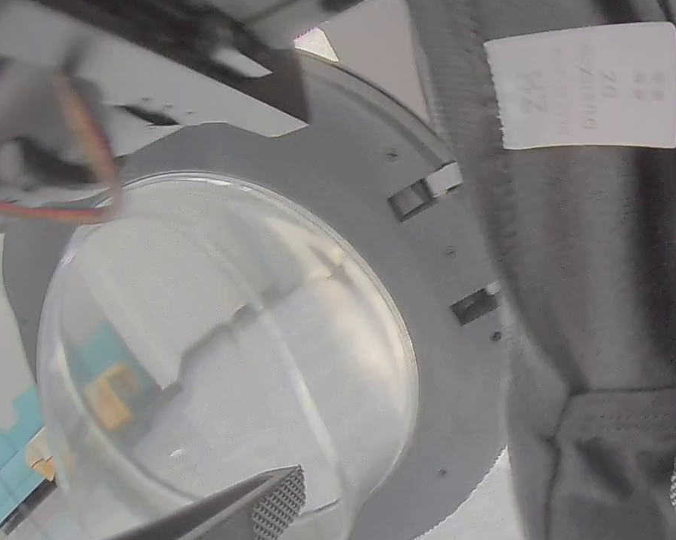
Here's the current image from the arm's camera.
Seen from the camera, the spot at pixel column 330, row 386 lies at a depth of 26 cm.
The spot at pixel column 308, row 346 appears at a camera distance of 26 cm.
The Euclidean distance from the spot at pixel column 423, row 147 to the spot at pixel column 308, row 346 measures 14 cm.
Relative to the camera, the spot at pixel column 219, row 207 sits at a depth of 25 cm.
Looking through the camera, the spot at pixel column 336, row 316 is about 25 cm away.
From the viewpoint of this photo, the spot at pixel column 415, row 193 is 22 cm away.
From where the picture was taken, the spot at pixel column 423, row 147 is about 22 cm away.
